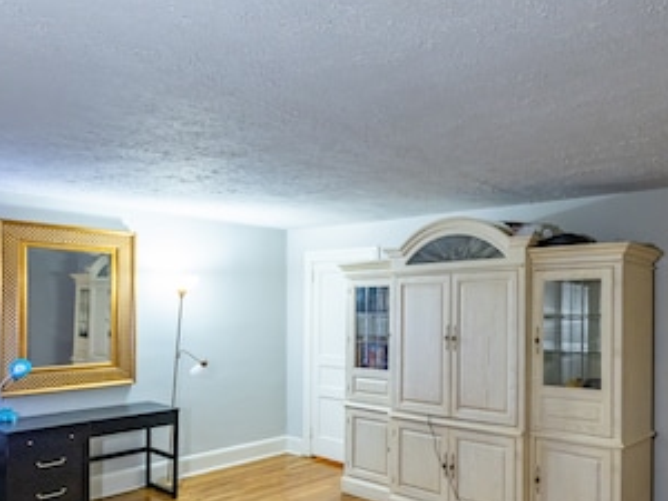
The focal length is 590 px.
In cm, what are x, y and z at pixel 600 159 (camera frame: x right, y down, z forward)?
(135, -45, 287)

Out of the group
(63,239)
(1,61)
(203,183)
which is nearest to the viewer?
(1,61)

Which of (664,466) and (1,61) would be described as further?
(664,466)

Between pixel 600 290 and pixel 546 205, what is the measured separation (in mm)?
960

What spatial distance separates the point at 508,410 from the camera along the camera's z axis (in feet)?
11.4

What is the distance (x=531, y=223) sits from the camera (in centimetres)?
390

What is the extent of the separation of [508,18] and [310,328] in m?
4.44

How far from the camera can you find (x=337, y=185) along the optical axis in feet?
12.4

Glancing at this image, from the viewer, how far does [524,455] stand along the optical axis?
3.39 meters

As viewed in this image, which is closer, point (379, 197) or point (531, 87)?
point (531, 87)

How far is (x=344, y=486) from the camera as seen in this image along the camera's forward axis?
176 inches

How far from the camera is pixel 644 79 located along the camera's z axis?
190cm

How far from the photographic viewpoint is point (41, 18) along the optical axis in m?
1.79

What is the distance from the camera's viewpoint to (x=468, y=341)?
3.73 meters

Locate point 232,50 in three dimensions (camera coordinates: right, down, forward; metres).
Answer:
(-0.28, -0.58, 1.90)

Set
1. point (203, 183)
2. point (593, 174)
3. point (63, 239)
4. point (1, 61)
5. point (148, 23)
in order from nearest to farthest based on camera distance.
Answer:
point (148, 23)
point (1, 61)
point (593, 174)
point (203, 183)
point (63, 239)

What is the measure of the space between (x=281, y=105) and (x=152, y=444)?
3.56 m

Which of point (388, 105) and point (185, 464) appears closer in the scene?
point (388, 105)

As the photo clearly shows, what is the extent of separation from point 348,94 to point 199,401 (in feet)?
12.3

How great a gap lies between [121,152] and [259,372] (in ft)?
9.86

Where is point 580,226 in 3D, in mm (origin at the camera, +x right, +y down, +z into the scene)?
(1675, -162, 3843)

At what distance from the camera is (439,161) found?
306 cm

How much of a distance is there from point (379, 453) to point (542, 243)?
198 centimetres
